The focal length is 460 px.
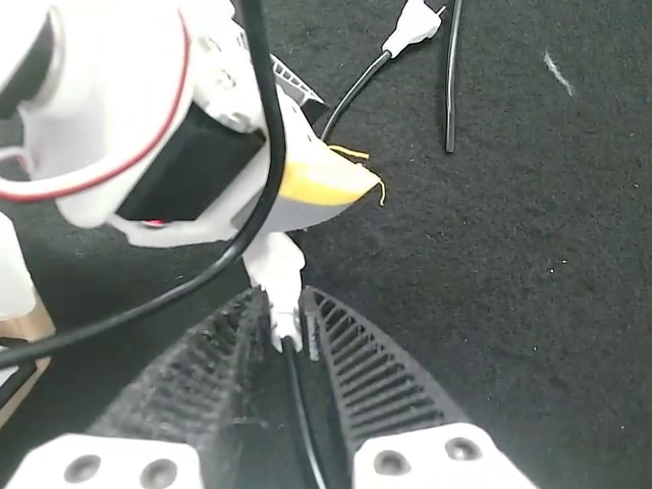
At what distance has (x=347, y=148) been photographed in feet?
0.815

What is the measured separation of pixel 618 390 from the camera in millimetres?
237

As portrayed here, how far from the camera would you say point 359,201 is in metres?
0.241

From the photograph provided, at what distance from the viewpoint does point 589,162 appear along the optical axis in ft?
0.914

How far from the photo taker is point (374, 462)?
0.075m

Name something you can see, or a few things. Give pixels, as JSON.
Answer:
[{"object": "stiff cord", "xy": [296, 402]}]

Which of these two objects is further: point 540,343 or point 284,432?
point 540,343

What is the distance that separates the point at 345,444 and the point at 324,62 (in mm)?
225

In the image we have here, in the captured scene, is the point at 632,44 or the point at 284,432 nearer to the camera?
the point at 284,432

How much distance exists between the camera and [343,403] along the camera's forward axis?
89 mm

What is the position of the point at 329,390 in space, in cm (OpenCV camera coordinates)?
(0.2, 3.1, 9.4)

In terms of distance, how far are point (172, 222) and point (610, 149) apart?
0.910 feet

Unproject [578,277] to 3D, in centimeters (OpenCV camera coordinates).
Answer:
(14.0, 2.2, 25.3)

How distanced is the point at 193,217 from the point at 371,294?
0.127 m

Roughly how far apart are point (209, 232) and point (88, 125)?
4.3cm

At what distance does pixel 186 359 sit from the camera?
9.8 centimetres

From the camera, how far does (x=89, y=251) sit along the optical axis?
0.207m

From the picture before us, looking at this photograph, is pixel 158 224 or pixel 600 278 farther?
pixel 600 278
